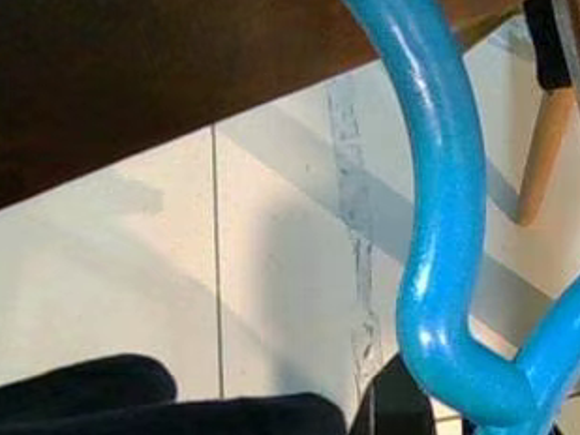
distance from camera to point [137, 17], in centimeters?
Looks like 10cm.
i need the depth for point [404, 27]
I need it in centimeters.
About 6cm from the camera.
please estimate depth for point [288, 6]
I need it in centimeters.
Around 10cm.
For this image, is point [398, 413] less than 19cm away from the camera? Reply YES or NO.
YES.
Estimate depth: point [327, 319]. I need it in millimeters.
It's about 935mm away.
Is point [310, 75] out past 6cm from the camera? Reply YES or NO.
YES.
